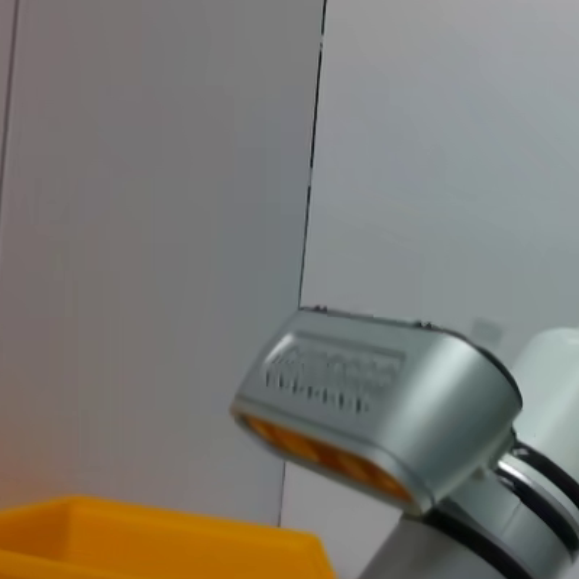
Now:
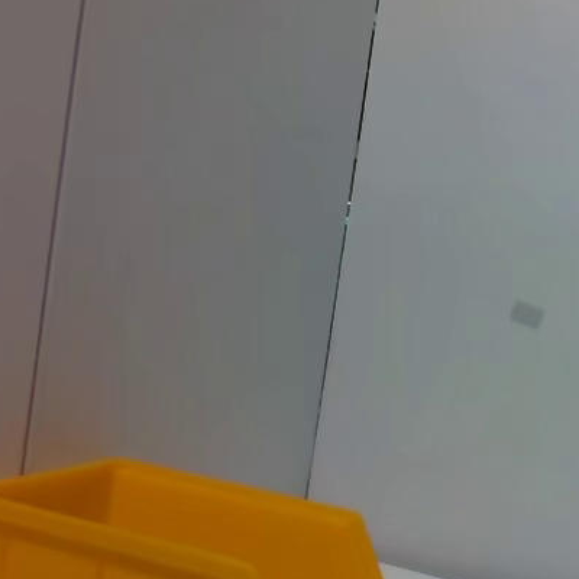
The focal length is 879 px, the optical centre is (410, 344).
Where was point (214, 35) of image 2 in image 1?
[154, 68]
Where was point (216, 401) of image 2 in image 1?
[175, 432]
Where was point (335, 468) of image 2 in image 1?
[304, 494]
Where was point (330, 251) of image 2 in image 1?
[288, 277]
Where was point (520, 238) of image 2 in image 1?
[475, 254]
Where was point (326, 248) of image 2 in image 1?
[283, 274]
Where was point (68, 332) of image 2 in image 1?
[14, 368]
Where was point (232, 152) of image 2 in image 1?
[178, 183]
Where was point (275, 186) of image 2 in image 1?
[226, 214]
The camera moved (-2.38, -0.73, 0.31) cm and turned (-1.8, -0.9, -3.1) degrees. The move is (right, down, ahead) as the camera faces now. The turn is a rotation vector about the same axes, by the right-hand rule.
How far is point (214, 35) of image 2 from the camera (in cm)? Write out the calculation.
In image 1: (154, 68)
Lens distortion: small
Corrected for the turn = (154, 68) rotated by (1.8, 0.9, 3.1) degrees = (182, 25)
Disparity in x = 182 - 214 = -32 px
Pixels from centre = 182 - 410 = -228 px
Depth = (focal length × move right - pixels from centre × move ahead) / disparity = (879 × (-2.38) - (-228) × 0.31) / (-32) = (-2092.02 - (-70.68)) / (-32) = -2021.34 / (-32) = 63.2 cm
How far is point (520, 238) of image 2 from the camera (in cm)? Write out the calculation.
In image 1: (475, 254)
Lens distortion: small
Corrected for the turn = (475, 254) rotated by (1.8, 0.9, 3.1) degrees = (495, 230)
Disparity in x = 495 - 520 = -25 px
Pixels from centre = 495 - 410 = 85 px
Depth = (focal length × move right - pixels from centre × move ahead) / disparity = (879 × (-2.38) - 85 × 0.31) / (-25) = (-2092.02 - 26.35) / (-25) = -2118.37 / (-25) = 84.7 cm
